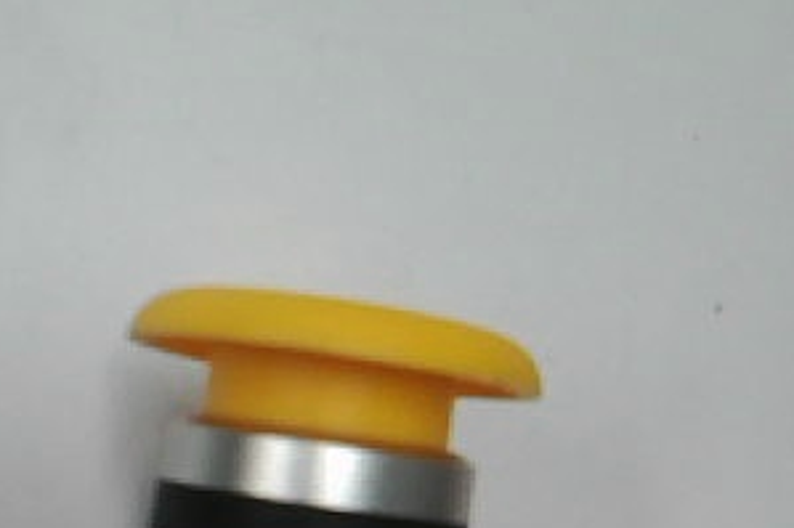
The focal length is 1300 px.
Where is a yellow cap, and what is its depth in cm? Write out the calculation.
Location: (330, 370)
Edge pixels: (147, 344), (531, 397)
Size in pixels = √((531 - 147)² + (397 - 344)²) = 388 px
Actual size ≈ 3.3 cm
Distance from the camera = focal length · actual size / size in pixels = 1300 · 3.3 / 388 = 11.1 cm
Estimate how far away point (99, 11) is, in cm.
14.2
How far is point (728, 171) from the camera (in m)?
0.16
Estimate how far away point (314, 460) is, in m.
0.10
